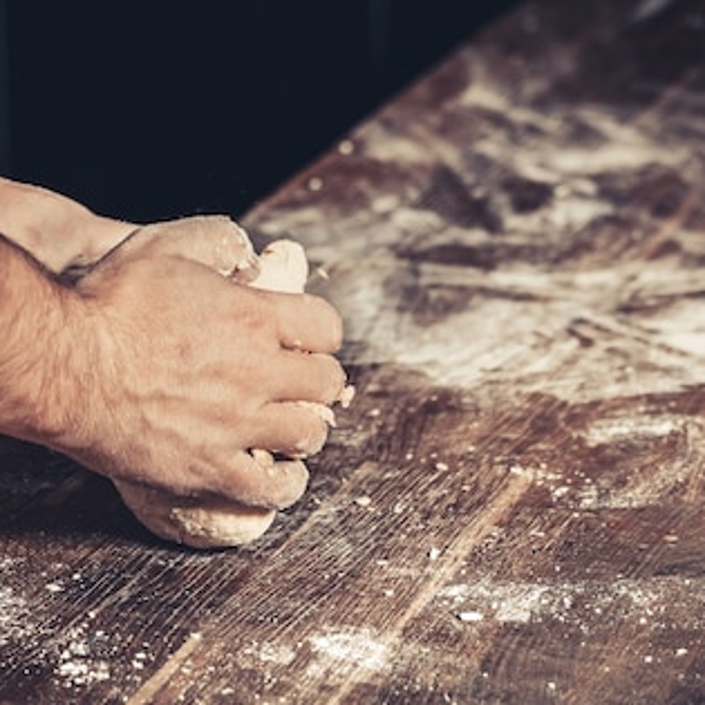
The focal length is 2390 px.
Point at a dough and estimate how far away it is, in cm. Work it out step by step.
Pixel: (211, 511)
Edge pixels: (186, 544), (298, 245)
Apparent span = sqrt((298 - 186)^2 + (544 - 245)^2) = 319 px
Actual span ≈ 14.0 cm
Distance from the camera = focal length * actual span / apparent span = 2390 * 14.0 / 319 = 104.9 cm
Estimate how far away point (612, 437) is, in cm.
114.1
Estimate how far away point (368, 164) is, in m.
1.470
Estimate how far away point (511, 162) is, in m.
1.468
